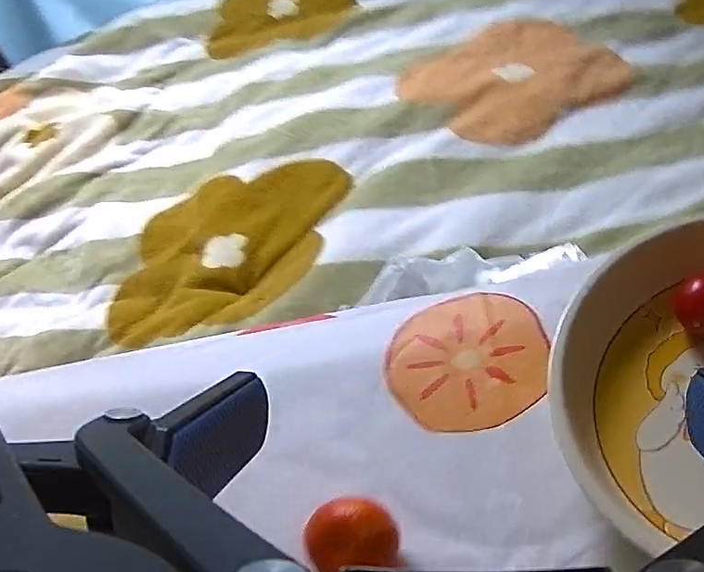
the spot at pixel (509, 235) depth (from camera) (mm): 640
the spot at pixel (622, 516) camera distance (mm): 229
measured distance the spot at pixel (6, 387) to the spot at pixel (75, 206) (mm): 523
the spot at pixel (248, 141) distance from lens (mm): 853
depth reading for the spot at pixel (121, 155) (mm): 933
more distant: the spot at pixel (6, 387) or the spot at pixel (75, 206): spot at pixel (75, 206)
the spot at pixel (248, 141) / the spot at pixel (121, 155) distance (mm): 212
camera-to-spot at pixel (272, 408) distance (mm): 348
